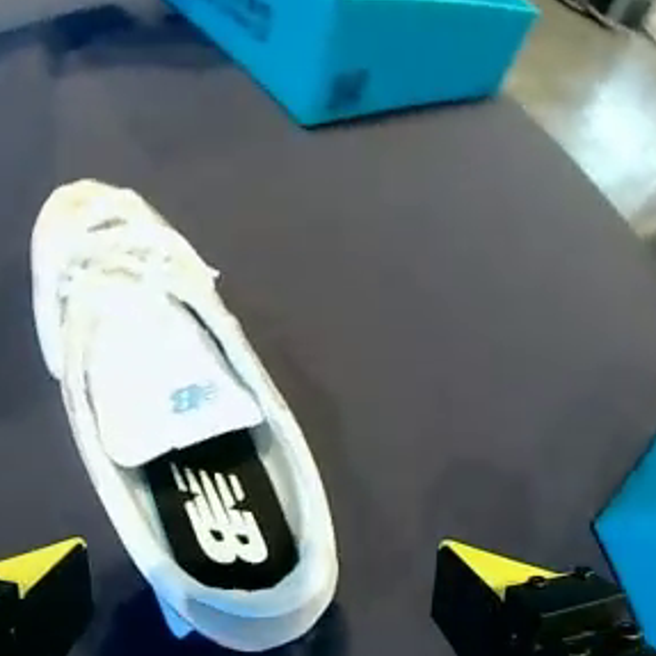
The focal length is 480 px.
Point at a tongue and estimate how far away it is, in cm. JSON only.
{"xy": [165, 389], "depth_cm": 18.8}
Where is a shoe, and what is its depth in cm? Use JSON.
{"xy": [179, 440], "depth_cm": 17.9}
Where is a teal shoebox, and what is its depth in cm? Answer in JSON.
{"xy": [428, 30], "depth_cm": 33.7}
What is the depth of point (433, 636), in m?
0.249
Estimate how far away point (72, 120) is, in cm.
37.2
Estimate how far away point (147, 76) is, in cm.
40.9
